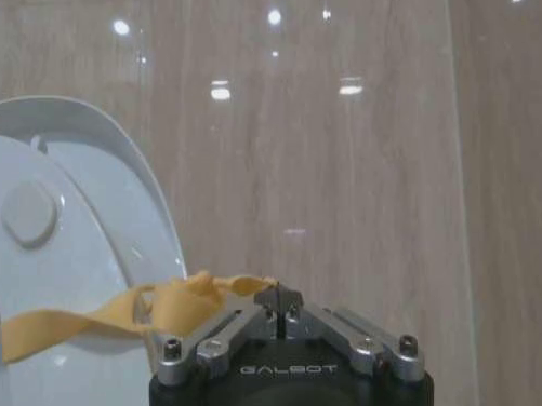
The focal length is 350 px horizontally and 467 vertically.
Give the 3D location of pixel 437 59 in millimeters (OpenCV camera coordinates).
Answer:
(298, -192, 621)

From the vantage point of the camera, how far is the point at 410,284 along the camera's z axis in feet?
1.864

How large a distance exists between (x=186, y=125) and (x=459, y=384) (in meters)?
0.544

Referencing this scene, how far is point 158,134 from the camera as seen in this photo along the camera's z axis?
618mm

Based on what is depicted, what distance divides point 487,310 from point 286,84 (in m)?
0.437

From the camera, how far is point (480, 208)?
58.4 centimetres

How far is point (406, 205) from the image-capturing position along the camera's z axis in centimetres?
58.6

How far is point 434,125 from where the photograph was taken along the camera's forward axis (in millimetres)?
604

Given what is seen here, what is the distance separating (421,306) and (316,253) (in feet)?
0.583

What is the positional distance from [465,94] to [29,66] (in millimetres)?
788

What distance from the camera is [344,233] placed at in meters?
0.585

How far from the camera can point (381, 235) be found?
1.907ft

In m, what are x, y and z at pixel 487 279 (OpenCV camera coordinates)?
(0.350, 0.092, 0.566)

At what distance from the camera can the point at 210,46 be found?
2.084 ft

